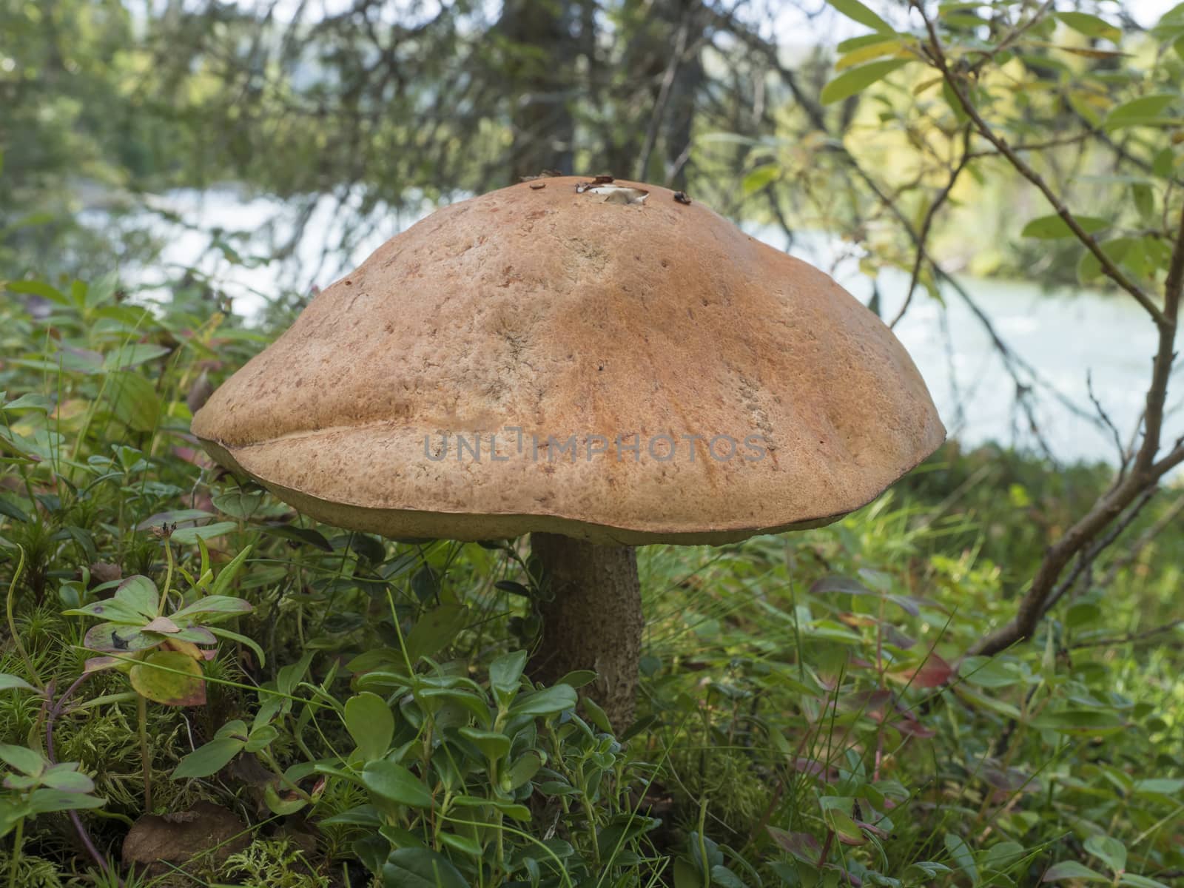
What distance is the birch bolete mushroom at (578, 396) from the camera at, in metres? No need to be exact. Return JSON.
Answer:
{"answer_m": 0.22}
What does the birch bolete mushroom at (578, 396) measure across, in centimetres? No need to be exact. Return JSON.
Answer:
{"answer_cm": 16}
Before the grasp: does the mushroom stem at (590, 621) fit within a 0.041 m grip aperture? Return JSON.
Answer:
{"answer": true}
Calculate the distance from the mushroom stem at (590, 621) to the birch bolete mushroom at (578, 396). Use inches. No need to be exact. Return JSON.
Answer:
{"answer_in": 3}
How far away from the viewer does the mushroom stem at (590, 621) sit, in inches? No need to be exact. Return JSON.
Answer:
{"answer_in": 11}
